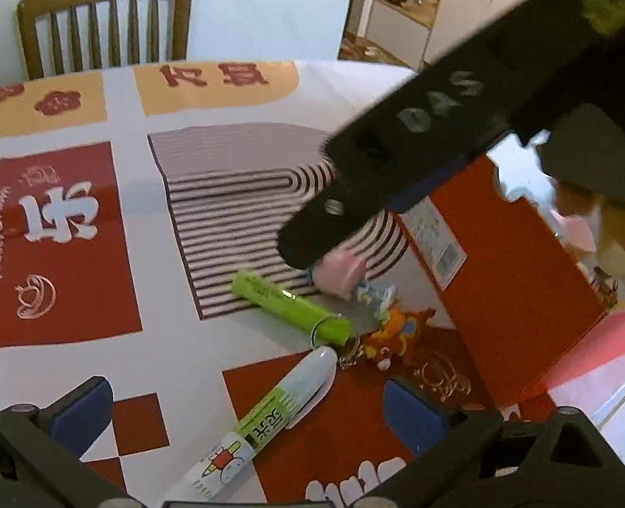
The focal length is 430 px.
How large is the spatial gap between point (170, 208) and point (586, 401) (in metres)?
0.362

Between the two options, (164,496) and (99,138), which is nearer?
(164,496)

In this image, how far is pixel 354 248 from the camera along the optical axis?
0.338 metres

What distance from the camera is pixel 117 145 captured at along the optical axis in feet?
1.215

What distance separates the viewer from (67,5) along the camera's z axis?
811mm

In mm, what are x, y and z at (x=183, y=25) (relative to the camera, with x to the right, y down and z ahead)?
(-324, -621, 1020)

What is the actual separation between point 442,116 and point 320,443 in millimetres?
183

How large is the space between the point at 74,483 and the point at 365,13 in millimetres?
3313

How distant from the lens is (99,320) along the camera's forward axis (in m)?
0.243

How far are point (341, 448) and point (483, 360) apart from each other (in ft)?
0.382

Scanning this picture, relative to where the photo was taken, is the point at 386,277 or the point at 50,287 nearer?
the point at 50,287

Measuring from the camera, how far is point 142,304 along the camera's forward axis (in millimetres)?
261

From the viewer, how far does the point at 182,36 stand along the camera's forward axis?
3.419 feet

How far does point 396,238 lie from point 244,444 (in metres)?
0.215

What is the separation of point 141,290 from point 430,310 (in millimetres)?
190

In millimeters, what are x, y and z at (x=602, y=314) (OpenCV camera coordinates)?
(150, 28, 185)

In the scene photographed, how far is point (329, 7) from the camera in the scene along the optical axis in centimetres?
122.4

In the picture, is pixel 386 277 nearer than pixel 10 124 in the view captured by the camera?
Yes

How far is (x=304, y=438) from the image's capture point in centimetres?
22.4

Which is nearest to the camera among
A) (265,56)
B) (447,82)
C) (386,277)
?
(447,82)

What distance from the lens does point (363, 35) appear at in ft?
9.618

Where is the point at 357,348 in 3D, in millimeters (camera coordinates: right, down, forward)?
(29, 59, 268)

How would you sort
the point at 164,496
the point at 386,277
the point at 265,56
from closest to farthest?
the point at 164,496, the point at 386,277, the point at 265,56
